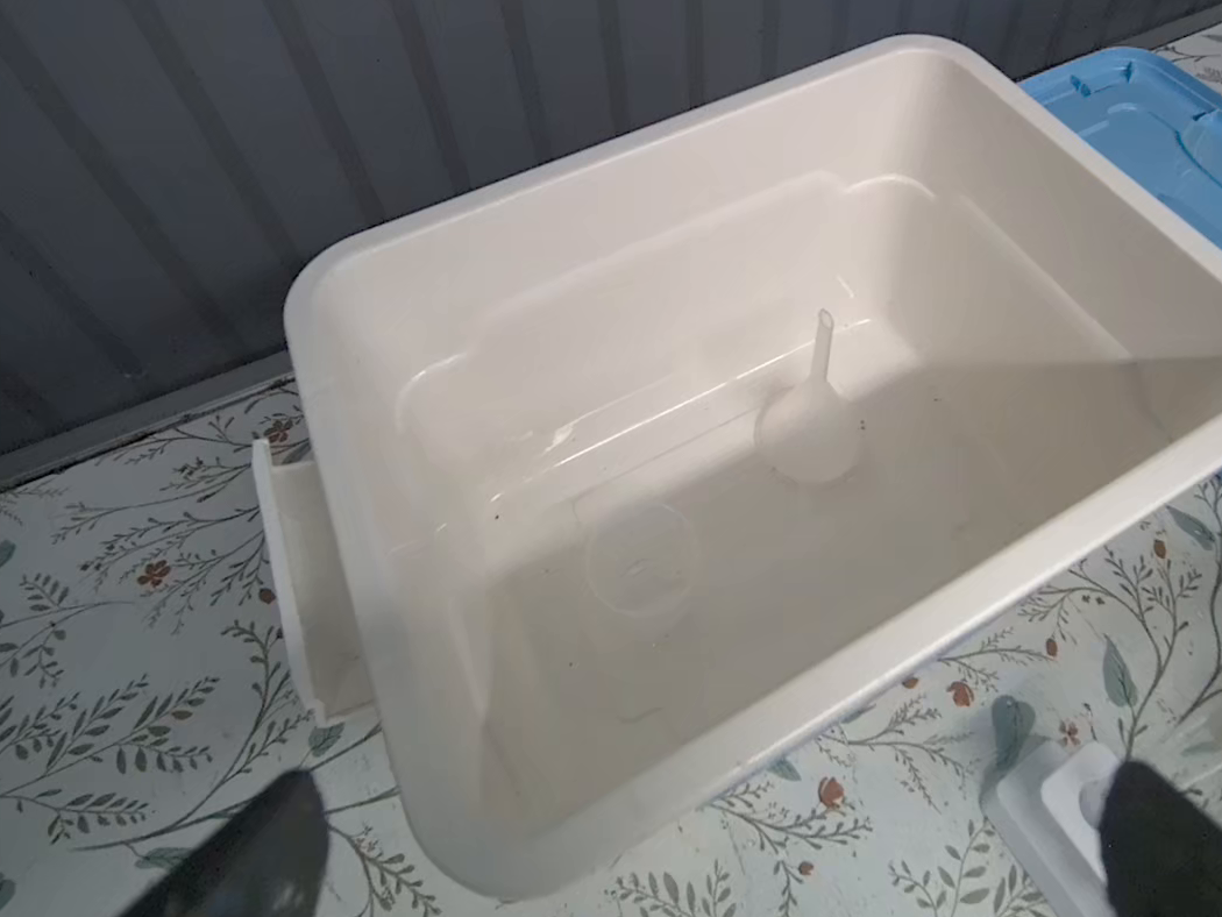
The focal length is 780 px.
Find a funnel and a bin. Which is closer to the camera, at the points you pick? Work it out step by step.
Funnel: pixel (805, 428), depth ≈ 45.7 cm
Bin: pixel (1042, 271), depth ≈ 36.9 cm
Compare the depths: 36.9 < 45.7
Answer: bin
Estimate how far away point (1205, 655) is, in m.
0.384
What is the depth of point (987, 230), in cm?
39.2
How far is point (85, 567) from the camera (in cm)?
42.3
